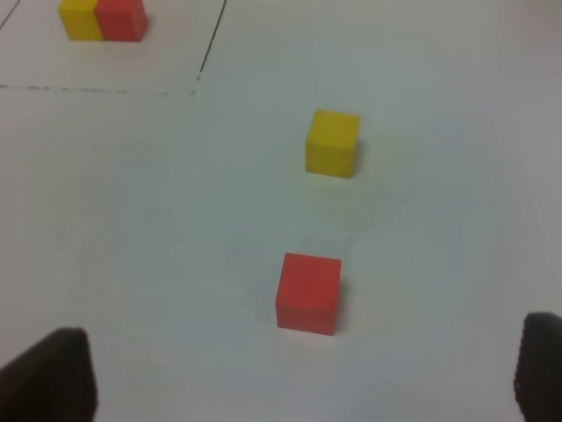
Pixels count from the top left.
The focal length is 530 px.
(1) Farther one, the yellow cube at x=333, y=143 or the red cube at x=307, y=293? Answer in a sentence.
Solution: Between the yellow cube at x=333, y=143 and the red cube at x=307, y=293, the one lying at greater depth is the yellow cube.
(2) What does the yellow cube at x=333, y=143 measure across? Use millimetres. Tell me briefly.
Solution: Measured across, the yellow cube at x=333, y=143 comes to 43 mm.
(3) Find the depth of the template. Use millimetres. Tell me briefly.
Solution: Measured from the camera, the template is 572 mm away.
(4) the red cube at x=307, y=293, width
Use millimetres. Answer in a sentence.
Solution: From the image, the width of the red cube at x=307, y=293 is estimated at 41 mm.
